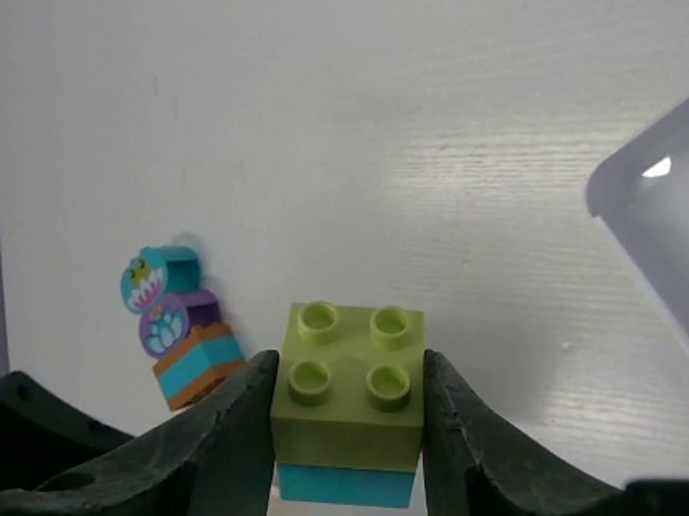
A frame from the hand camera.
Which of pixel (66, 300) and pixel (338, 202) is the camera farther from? Pixel (66, 300)
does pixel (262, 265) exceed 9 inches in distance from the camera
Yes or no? Yes
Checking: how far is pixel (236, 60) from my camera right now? Around 18 inches
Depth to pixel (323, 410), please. Around 5 inches
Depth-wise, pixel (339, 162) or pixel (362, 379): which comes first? Pixel (362, 379)
